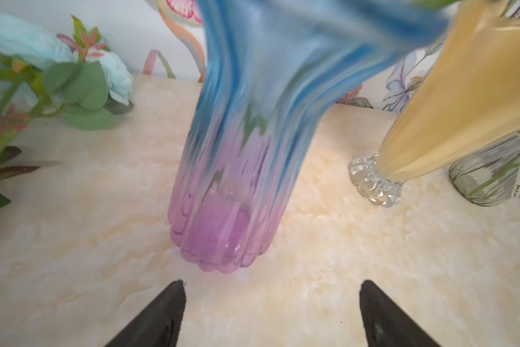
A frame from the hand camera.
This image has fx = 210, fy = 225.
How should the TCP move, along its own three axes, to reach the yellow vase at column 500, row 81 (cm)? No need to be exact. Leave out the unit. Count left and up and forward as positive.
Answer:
-19, +7, +13
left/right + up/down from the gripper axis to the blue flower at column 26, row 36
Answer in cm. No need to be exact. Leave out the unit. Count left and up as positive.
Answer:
+20, +11
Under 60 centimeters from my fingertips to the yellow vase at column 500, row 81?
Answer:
Yes.
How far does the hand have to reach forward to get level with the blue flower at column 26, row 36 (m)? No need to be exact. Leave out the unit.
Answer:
0.14
